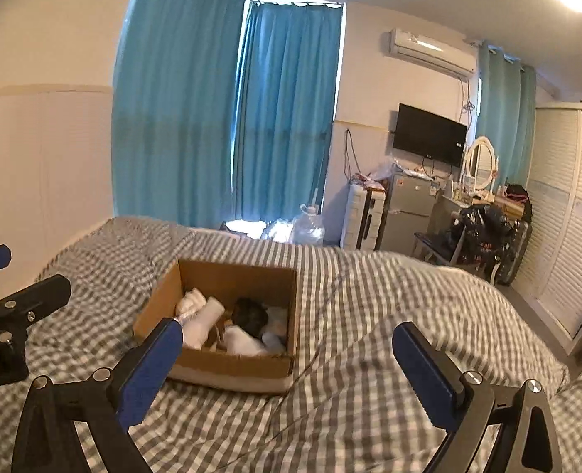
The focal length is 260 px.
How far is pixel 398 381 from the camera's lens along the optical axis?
0.840 ft

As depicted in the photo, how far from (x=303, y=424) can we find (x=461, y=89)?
2.88 m

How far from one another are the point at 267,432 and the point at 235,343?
14.3 cm

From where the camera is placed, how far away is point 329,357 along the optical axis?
0.38m

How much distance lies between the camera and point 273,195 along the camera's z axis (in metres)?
2.54

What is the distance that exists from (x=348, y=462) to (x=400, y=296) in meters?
0.35

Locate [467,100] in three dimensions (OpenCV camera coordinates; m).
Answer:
(1.772, -1.393, 1.855)

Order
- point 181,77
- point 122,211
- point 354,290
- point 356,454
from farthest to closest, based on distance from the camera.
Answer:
point 181,77
point 122,211
point 354,290
point 356,454

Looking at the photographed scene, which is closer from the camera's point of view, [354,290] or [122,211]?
[354,290]

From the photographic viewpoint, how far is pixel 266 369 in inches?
11.23

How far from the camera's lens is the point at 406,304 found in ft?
1.43

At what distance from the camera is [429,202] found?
76.62 inches

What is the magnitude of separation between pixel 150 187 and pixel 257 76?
162.0cm

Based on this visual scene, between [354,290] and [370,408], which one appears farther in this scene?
[354,290]

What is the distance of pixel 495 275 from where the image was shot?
1.99 meters

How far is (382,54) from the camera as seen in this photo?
187.6cm

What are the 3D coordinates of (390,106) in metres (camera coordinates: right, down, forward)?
(0.921, -1.215, 2.043)

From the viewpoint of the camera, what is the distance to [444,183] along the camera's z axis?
215.9cm

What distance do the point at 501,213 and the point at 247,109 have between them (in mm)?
2281

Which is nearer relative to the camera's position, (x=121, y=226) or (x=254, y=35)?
(x=121, y=226)

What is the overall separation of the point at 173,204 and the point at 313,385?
1.50m

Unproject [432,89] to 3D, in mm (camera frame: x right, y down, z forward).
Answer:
(1359, -1433, 1895)

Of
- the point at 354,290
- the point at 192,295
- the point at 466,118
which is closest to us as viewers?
the point at 192,295
